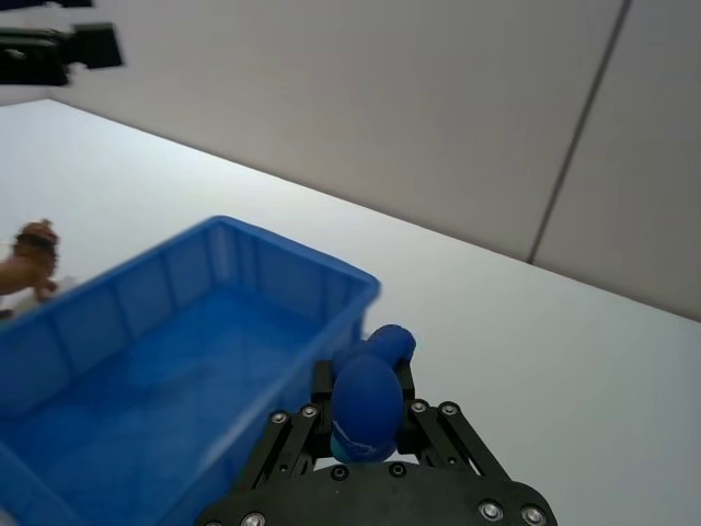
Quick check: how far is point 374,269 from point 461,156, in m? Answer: Measured point to point, point 374,269 and point 461,156 are 0.166 m apart.
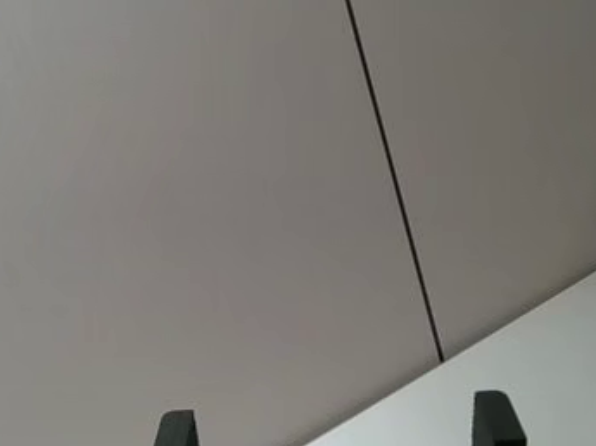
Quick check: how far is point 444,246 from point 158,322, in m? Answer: Measured point to point, point 444,246 and point 158,322 are 0.259 m apart.
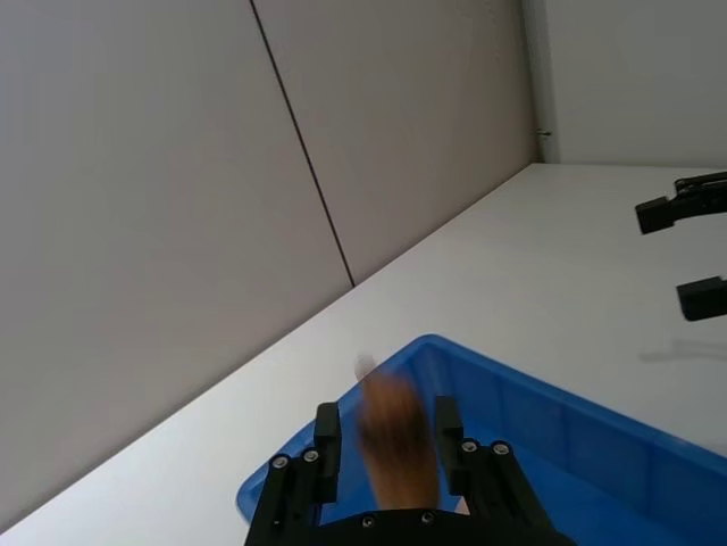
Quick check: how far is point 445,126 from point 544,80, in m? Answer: Measured point to point, point 445,126 and point 544,80 are 0.200 m apart.
